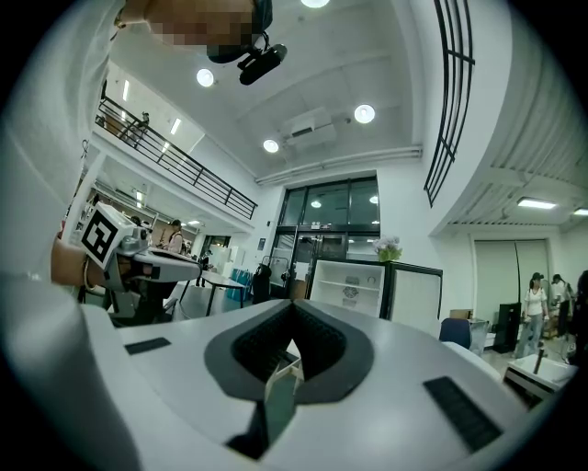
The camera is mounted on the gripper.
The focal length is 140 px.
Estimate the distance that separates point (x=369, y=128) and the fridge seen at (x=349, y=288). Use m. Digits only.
4.66
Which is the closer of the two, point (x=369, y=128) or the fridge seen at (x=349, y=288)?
fridge seen at (x=349, y=288)
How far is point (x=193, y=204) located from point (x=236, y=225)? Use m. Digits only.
1.70
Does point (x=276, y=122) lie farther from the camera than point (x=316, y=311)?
Yes.
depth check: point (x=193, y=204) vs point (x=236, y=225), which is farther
point (x=236, y=225)
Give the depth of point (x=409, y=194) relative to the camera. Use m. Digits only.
2.93
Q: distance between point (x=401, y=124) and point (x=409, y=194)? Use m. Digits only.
2.10
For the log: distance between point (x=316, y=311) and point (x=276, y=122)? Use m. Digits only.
5.20
